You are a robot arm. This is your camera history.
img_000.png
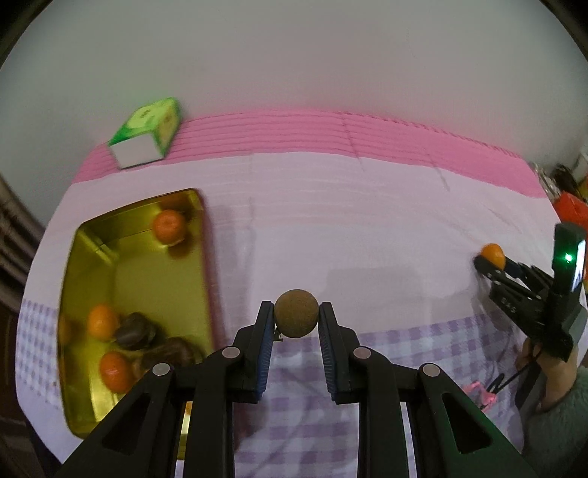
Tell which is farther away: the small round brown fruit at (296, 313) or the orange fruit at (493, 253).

The orange fruit

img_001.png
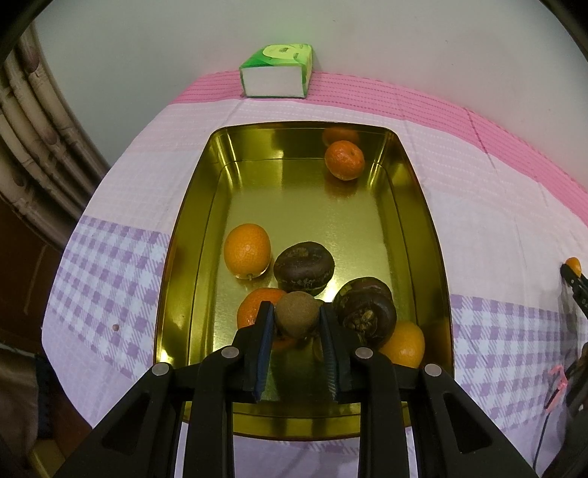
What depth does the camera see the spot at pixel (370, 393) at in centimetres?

~5 cm

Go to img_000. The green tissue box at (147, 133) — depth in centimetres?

~27 cm

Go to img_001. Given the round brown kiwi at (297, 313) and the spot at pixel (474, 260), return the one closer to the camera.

The round brown kiwi at (297, 313)

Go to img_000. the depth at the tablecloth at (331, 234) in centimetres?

~24 cm

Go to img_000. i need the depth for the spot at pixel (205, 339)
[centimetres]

~18 cm

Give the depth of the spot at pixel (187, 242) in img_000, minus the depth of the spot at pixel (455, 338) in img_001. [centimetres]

9 cm

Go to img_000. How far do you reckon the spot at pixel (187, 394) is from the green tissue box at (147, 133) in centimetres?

~35 cm

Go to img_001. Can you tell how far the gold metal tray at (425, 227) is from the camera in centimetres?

~14 cm

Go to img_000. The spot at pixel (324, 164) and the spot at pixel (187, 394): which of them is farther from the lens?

The spot at pixel (324, 164)

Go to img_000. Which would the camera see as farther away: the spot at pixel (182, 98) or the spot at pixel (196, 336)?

The spot at pixel (182, 98)

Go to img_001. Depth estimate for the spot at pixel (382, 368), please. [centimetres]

~7 cm

